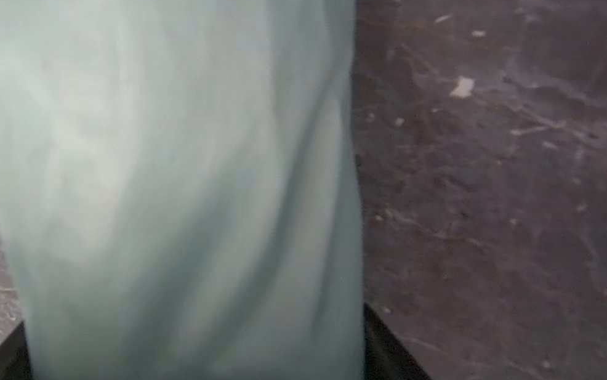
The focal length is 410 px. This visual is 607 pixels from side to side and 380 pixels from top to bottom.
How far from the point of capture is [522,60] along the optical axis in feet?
0.33

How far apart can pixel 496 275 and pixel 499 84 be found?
41mm

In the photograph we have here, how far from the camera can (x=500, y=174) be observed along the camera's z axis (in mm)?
108

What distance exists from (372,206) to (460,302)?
29 millimetres

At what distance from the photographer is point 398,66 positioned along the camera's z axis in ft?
0.33

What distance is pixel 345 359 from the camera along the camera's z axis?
0.278ft

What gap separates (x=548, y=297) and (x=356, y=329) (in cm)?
5.3

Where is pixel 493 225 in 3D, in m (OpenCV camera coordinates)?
(0.040, 0.006, 0.111)

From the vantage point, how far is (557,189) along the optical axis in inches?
4.29

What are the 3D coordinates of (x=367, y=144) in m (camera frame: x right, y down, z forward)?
(0.014, -0.011, 0.105)

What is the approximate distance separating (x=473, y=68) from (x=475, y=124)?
0.038 feet

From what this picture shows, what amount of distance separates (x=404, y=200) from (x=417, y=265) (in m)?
0.01

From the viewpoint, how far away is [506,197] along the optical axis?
109mm

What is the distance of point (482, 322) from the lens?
0.389ft

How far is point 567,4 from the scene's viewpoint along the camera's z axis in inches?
3.83

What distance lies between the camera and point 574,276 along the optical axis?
0.377ft

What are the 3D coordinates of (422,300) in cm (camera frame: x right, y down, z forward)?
(2.6, 2.3, 11.7)
